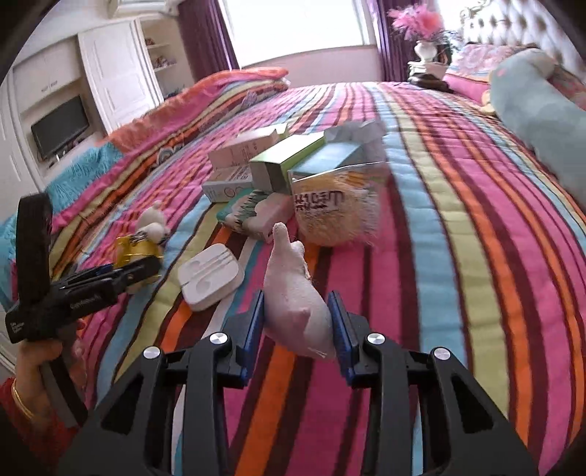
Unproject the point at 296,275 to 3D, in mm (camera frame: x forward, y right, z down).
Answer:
(113, 0, 18)

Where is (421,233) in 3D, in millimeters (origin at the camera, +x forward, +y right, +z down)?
(176, 110, -6)

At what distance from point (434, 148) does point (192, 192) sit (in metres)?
0.41

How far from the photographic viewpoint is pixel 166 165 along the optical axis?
0.51 meters

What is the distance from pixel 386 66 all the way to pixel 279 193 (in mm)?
2545

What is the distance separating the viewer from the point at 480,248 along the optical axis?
5.80 inches

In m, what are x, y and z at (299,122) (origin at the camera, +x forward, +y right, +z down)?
(0.486, 0.008, -0.282)

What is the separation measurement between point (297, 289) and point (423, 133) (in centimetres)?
39.8

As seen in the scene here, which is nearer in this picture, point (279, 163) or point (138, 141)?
point (279, 163)

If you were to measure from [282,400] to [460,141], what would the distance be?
1.500ft

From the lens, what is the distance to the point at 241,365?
0.222 feet

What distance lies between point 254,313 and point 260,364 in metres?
0.06

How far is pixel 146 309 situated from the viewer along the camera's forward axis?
18.2 centimetres

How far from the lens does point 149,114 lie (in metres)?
0.58

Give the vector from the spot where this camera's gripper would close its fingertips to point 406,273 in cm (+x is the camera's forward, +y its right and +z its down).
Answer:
(2.4, 8.1, -1.2)

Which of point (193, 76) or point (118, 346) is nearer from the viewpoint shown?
point (118, 346)

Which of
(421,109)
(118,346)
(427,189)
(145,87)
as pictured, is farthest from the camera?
(145,87)

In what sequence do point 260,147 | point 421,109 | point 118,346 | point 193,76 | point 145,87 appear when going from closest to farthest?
point 118,346
point 260,147
point 421,109
point 145,87
point 193,76

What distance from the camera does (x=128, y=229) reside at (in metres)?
0.31

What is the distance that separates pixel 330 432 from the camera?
9.1 centimetres

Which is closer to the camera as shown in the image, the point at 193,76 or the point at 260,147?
the point at 260,147

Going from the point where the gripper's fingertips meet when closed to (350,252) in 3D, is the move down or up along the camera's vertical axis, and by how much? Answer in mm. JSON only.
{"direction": "up", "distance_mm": 27}

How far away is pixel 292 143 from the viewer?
24.1cm

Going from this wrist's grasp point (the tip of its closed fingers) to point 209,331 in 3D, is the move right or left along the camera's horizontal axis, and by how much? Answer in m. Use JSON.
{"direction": "left", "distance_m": 0.069}

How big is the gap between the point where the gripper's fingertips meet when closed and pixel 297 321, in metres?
0.03

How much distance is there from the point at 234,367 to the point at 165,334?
0.14 meters

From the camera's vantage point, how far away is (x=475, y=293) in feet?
0.41
